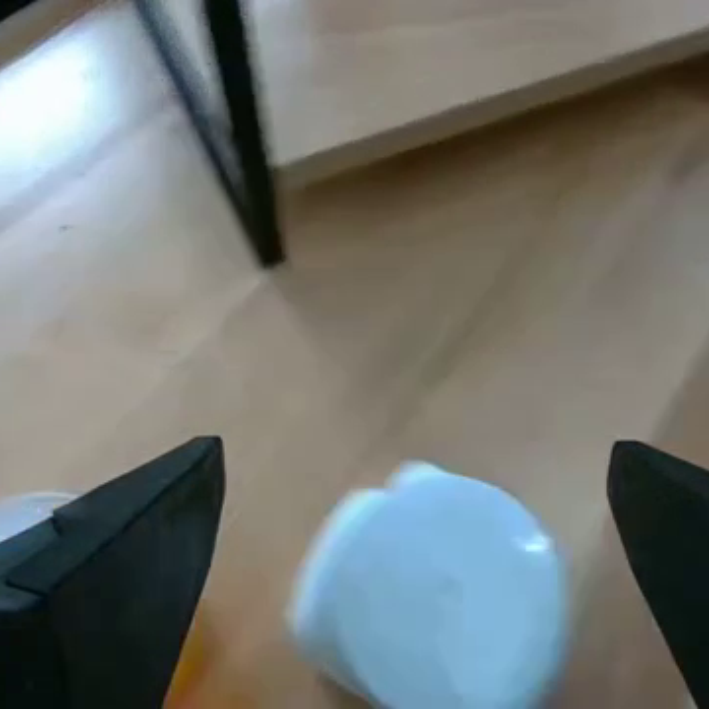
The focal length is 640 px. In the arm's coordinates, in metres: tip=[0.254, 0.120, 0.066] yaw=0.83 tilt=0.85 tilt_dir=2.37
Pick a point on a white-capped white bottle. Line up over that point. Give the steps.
White-capped white bottle: at (428, 580)
Spot straight below the gripper: (428, 479)
Error right in the picture: about -0.001 m
Error up in the picture: about -0.018 m
Picture right, in the arm's axes = (cos(yaw), sin(yaw)) = (cos(0.83), sin(0.83)) = (0.675, 0.738)
Picture up, in the arm's axes = (-sin(yaw), cos(yaw)) = (-0.738, 0.675)
Move = error right * picture right + error up * picture up = -0.001 * (0.675, 0.738) + (-0.018) * (-0.738, 0.675) = (0.013, -0.013) m
Goal = tip + move = (0.254, 0.120) + (0.013, -0.013) = (0.267, 0.107) m
Distance to move = sqrt(0.013^2 + (-0.013)^2) = 0.018 m
Already lined up (within 0.02 m)? 0.018 < 0.02, so yes
